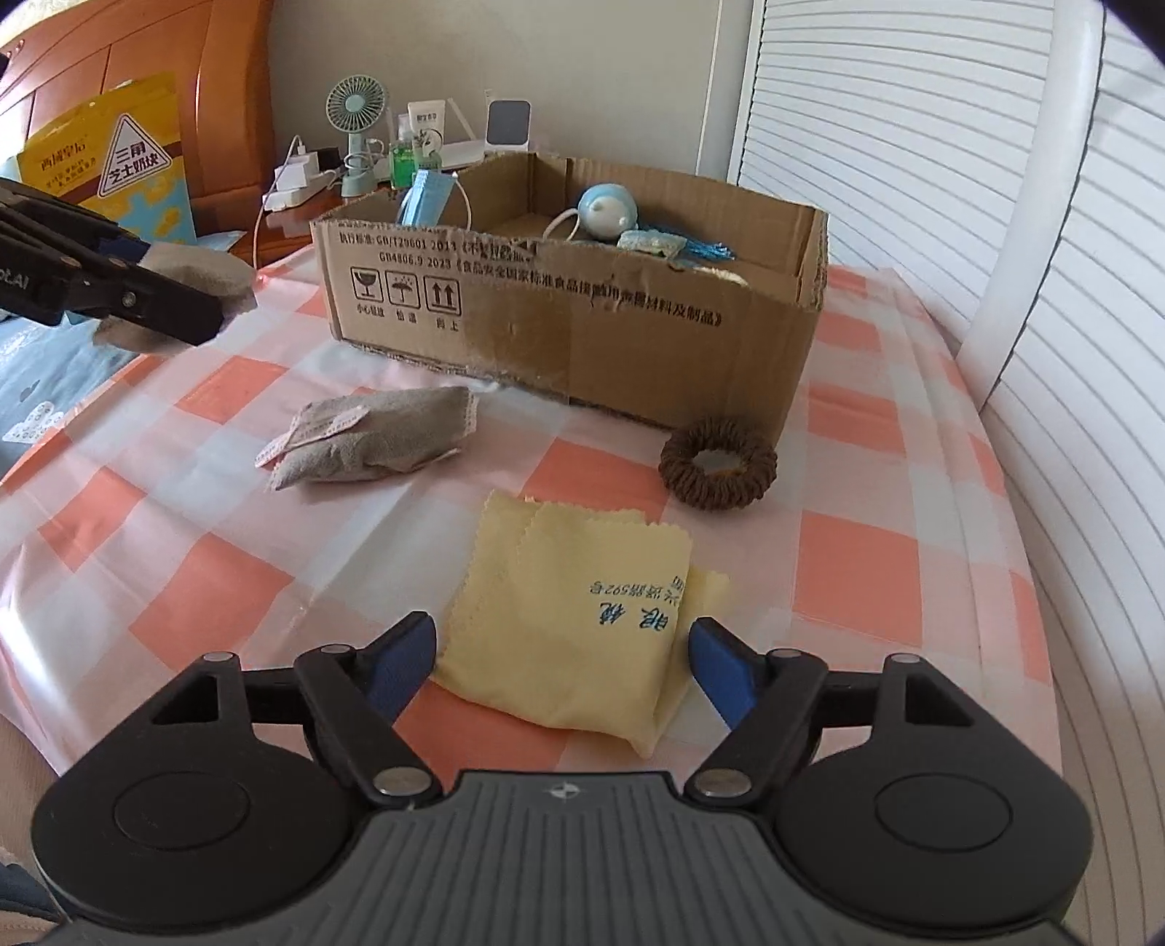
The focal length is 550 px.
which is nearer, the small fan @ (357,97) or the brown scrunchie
The brown scrunchie
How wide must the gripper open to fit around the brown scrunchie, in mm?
Approximately 48 mm
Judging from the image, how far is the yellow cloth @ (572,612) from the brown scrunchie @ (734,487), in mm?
Approximately 81 mm
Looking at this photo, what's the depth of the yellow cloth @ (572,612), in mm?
Approximately 163 mm
